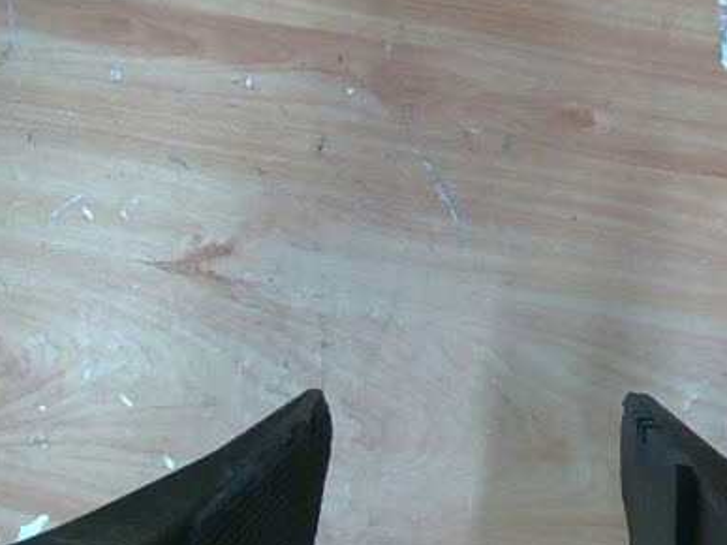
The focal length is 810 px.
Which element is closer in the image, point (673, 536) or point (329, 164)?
point (673, 536)

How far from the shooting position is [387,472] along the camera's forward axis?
219 millimetres

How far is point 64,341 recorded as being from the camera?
246 mm

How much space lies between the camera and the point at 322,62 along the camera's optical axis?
23.5 centimetres

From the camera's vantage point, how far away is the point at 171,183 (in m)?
0.242

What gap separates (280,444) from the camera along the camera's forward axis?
119 millimetres

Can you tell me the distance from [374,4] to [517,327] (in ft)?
0.325

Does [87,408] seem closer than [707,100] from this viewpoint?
No

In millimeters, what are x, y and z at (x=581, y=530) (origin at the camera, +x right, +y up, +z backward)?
(58, -68, -204)

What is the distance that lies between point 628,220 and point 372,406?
3.37 inches

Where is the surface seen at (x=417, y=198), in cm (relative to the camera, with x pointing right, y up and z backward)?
(1.6, 2.0, -22.4)

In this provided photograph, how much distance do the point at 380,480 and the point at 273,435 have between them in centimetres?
10.2

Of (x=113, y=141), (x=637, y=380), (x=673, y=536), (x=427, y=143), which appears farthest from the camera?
(x=113, y=141)

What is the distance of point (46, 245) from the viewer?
25.0cm

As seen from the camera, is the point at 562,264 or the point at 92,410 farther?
the point at 92,410

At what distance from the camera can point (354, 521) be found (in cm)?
22.0

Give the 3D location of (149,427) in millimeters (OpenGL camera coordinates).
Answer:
(-58, -43, -237)

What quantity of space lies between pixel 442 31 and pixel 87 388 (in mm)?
141

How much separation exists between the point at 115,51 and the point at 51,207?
0.158 ft

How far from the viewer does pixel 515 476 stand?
8.27 inches

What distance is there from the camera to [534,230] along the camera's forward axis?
0.706 ft

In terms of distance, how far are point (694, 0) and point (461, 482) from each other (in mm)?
145

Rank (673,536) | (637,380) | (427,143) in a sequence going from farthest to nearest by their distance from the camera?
(427,143), (637,380), (673,536)
